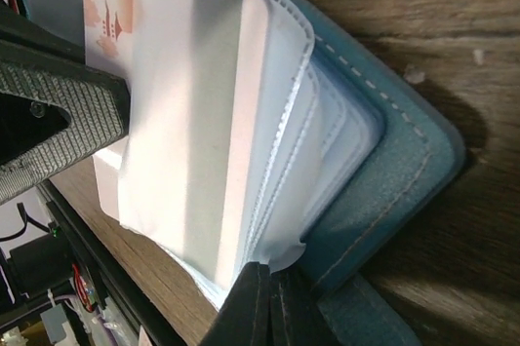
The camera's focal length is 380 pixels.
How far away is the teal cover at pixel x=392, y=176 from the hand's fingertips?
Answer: roughly 5 cm
